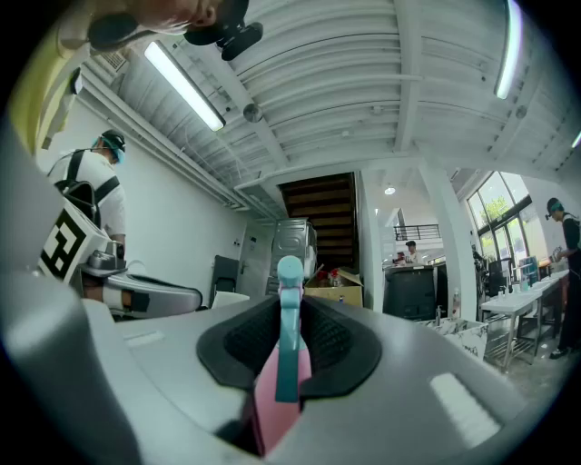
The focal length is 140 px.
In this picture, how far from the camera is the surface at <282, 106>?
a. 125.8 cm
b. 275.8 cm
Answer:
a. 125.8 cm
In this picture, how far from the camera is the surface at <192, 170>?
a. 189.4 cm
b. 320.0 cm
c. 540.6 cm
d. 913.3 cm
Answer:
a. 189.4 cm
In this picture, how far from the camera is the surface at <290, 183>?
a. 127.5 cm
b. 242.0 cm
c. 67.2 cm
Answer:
b. 242.0 cm
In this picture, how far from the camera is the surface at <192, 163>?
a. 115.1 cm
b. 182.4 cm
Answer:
b. 182.4 cm
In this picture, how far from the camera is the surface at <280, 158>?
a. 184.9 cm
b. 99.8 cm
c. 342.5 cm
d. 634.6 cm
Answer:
a. 184.9 cm
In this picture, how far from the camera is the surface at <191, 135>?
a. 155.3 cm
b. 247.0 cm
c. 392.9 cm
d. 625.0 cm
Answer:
a. 155.3 cm
